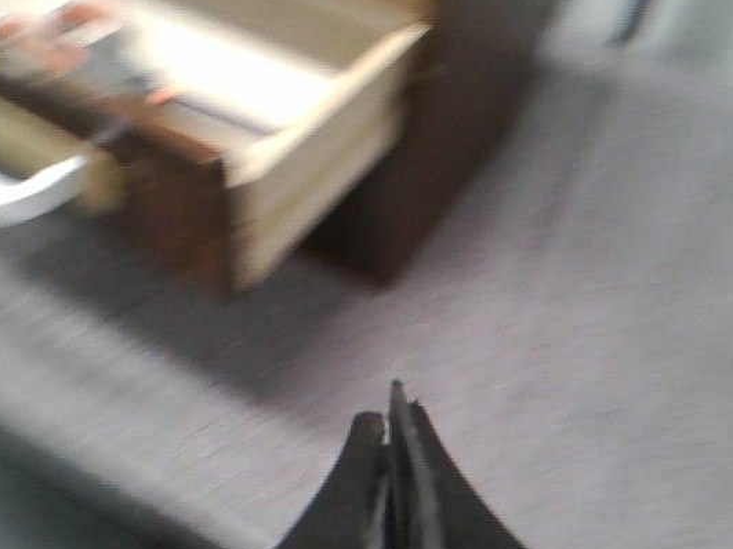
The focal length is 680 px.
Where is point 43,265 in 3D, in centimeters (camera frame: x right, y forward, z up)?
(-21.0, 45.1, 0.6)

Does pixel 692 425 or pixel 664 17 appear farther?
pixel 664 17

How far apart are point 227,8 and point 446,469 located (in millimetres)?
409

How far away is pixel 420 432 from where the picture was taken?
0.10 meters

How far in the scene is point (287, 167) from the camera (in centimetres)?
28.0

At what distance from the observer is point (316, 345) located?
0.42 meters

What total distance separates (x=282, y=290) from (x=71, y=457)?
0.16 m

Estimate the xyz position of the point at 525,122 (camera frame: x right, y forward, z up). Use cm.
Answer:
(14.4, 61.5, 13.8)

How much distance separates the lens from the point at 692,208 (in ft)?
1.79

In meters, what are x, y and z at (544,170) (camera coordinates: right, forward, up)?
(0.149, 0.568, 0.087)

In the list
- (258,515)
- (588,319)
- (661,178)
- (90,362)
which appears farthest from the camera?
(661,178)

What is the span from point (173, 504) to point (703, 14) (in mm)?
666

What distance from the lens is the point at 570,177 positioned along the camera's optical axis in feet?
1.85

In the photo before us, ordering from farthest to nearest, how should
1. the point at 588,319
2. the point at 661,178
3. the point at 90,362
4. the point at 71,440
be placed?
the point at 661,178 → the point at 588,319 → the point at 90,362 → the point at 71,440

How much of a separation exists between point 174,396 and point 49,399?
0.07m

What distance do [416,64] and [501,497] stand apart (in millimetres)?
231

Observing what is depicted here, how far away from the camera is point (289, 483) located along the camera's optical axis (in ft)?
1.18

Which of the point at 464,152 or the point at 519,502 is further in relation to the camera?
the point at 464,152

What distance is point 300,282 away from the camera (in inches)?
18.03

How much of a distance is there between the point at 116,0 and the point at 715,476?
1.510 feet

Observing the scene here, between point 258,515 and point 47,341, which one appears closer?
point 258,515

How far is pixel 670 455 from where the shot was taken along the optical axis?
0.39 metres

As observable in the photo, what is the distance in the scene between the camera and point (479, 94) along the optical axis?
0.45 metres
